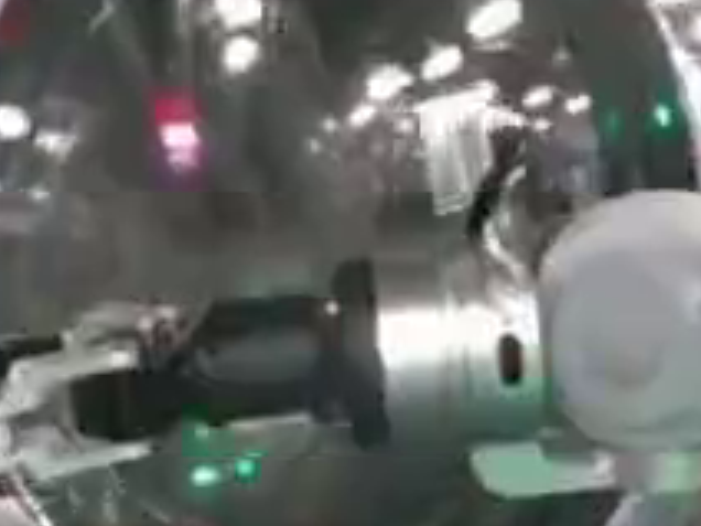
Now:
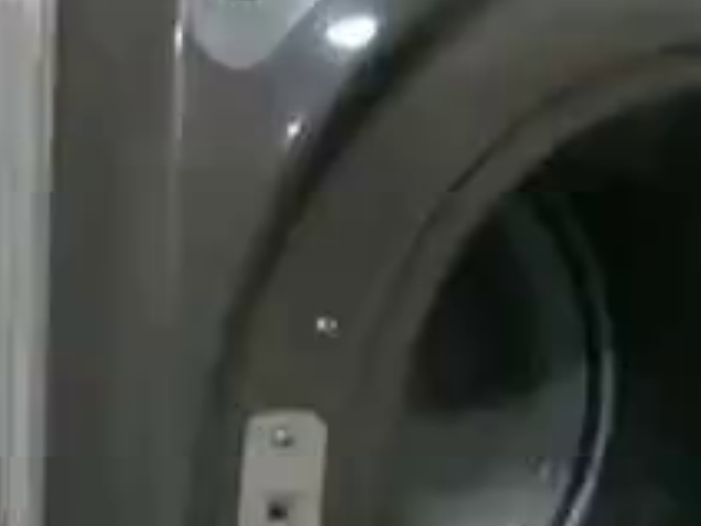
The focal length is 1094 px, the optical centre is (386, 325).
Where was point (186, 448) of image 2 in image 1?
out of view
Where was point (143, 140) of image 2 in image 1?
out of view
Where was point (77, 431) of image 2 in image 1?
out of view
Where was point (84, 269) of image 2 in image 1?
out of view
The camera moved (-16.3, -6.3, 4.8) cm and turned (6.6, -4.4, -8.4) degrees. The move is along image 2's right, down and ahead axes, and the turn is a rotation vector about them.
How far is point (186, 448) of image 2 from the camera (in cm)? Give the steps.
In image 1: out of view, so can't triangulate
Estimated depth ≈ 43.1 cm
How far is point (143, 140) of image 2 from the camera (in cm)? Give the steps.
In image 1: out of view, so can't triangulate
Estimated depth ≈ 41.8 cm
